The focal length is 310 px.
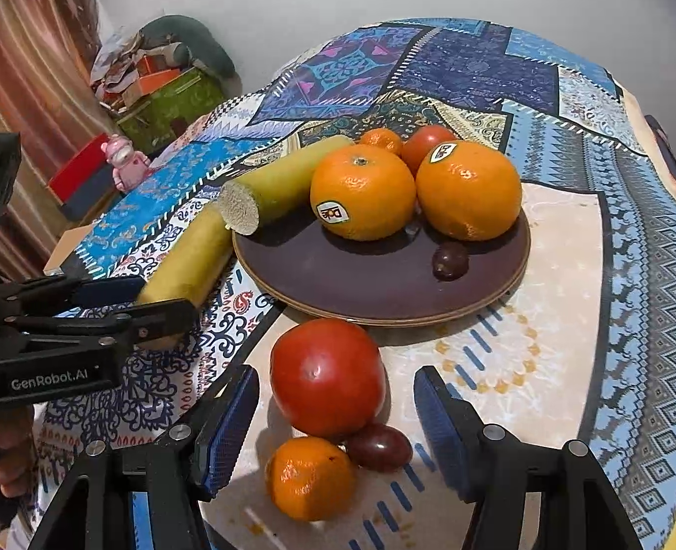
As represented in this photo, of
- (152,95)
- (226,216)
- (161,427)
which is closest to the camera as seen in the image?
(161,427)

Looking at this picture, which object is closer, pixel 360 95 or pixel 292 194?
pixel 292 194

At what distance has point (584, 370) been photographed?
107mm

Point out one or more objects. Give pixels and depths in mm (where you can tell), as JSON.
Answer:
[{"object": "dark grape", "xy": [379, 448], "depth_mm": 103}, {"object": "green box", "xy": [170, 103], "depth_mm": 1111}, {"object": "red box", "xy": [81, 177]}, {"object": "pink figurine", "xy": [123, 162], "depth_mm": 733}, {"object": "small tangerine", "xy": [382, 140], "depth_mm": 220}, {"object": "red tomato", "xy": [327, 378], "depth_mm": 100}]

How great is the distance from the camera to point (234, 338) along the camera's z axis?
0.156m

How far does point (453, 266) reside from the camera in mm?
156

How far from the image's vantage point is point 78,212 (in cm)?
72.9

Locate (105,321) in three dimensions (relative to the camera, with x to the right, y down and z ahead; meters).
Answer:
(-0.101, 0.018, 0.104)

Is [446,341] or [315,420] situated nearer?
[315,420]

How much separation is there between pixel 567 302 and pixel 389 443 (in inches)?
4.75

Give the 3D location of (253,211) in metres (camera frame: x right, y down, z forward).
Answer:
(-0.048, -0.037, 0.169)

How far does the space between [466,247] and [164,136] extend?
1532 millimetres

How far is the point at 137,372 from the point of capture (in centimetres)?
14.6

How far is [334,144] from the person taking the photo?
21.3 centimetres

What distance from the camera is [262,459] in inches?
4.45

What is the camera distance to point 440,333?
0.462ft

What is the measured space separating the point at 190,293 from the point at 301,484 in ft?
0.401

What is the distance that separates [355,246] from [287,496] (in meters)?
0.142
